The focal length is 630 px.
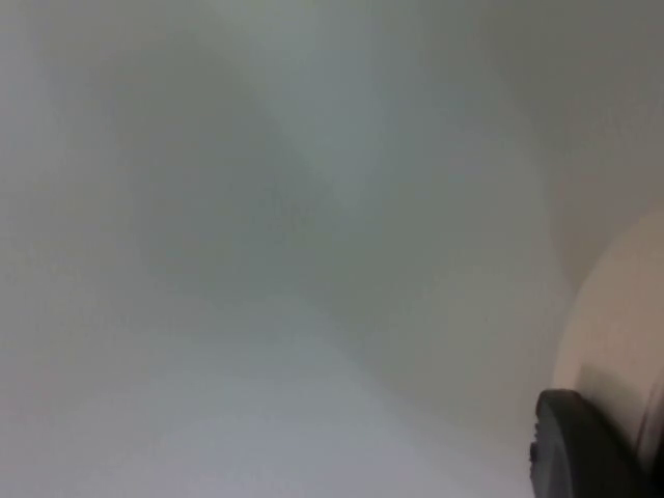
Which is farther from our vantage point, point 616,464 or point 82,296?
point 82,296

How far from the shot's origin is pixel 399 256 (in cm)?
20.7

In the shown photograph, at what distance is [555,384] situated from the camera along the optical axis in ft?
0.68

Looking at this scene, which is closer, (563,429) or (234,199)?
(563,429)

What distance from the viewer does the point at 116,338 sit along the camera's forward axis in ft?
0.70

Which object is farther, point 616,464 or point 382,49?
point 382,49

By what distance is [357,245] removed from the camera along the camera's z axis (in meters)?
0.21

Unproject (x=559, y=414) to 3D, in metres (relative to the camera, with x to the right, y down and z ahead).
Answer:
(0.037, 0.026, 0.107)

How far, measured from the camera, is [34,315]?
0.21m

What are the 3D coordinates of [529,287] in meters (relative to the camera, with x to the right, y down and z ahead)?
(0.063, 0.009, 0.209)

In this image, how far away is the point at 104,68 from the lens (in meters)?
0.20

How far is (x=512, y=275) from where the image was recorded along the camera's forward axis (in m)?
0.21

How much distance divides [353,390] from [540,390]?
6.3cm

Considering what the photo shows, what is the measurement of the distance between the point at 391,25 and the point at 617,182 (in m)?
0.09

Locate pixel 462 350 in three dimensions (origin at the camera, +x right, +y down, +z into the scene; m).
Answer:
(0.042, 0.030, 0.213)

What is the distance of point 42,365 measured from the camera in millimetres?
214

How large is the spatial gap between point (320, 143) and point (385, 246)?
0.128 ft

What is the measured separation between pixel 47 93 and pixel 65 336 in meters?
0.08

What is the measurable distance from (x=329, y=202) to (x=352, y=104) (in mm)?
31

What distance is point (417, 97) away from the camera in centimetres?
19.7

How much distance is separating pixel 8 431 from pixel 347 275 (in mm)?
127
